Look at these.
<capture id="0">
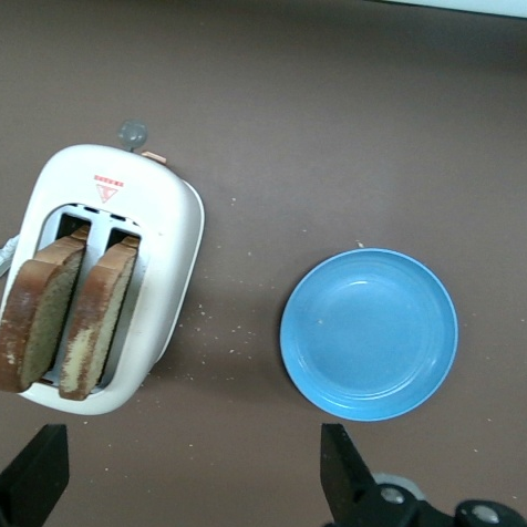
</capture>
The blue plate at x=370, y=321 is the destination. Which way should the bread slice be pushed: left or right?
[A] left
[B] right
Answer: [B]
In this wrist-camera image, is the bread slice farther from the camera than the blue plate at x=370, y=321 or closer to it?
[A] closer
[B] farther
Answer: [A]
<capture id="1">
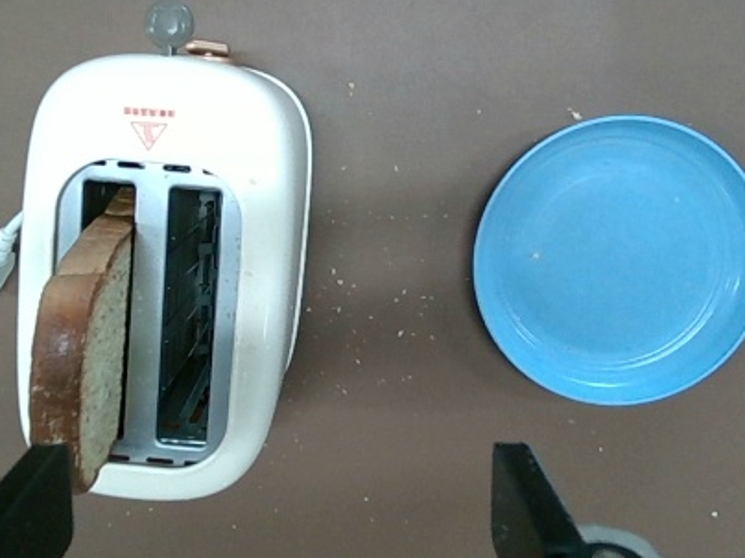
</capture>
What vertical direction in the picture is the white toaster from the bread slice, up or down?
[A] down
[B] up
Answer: [B]
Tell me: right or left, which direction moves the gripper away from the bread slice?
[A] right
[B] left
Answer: [A]
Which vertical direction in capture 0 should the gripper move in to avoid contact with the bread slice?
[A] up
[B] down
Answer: [B]
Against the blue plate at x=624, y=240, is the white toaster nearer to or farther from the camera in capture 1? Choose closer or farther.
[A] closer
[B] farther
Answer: [A]
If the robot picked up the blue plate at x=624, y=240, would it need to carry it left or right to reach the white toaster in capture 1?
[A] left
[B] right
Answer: [A]
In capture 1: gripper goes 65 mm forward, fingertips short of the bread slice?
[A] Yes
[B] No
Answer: [A]
